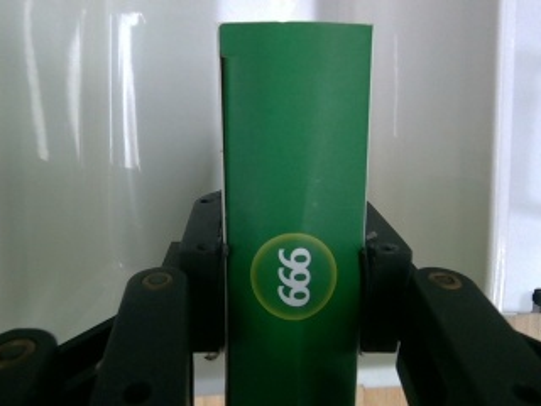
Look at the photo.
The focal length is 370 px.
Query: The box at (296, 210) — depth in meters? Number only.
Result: 0.073
